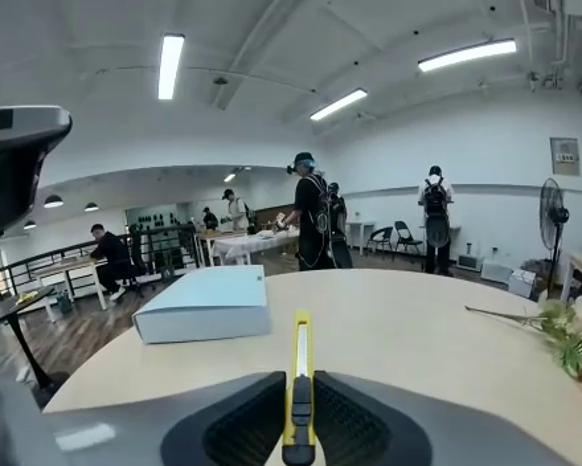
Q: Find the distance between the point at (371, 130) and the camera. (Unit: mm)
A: ~4400 millimetres
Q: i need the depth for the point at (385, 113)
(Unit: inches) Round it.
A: ~156 inches
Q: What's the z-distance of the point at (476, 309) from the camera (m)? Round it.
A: ~0.32 metres
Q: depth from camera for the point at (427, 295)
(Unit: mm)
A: ~420 millimetres
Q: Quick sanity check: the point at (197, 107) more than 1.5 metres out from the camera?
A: yes
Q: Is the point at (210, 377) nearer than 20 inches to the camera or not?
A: yes
